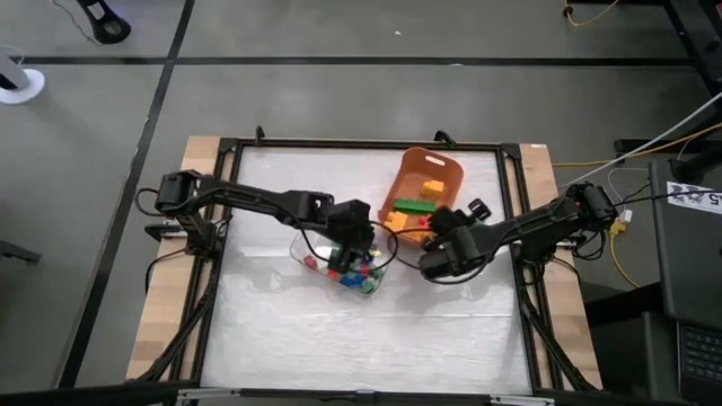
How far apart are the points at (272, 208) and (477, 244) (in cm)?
40.3
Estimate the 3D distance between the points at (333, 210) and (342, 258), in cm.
14.8
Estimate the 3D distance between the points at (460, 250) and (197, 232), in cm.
60.5
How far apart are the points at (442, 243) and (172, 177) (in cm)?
55.9
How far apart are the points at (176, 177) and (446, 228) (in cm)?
57.3
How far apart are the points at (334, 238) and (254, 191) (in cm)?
21.5
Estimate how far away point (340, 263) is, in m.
0.836
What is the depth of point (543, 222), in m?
0.657
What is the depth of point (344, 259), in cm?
83.6
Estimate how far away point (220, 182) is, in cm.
68.0
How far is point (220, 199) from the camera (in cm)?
67.3
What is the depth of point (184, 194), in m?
0.699
